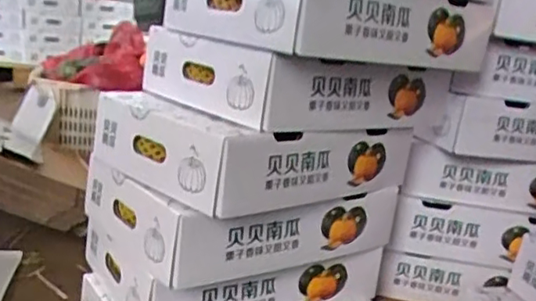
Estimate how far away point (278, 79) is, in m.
0.756
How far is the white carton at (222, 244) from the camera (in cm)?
80.6
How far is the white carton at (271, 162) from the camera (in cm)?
78.6
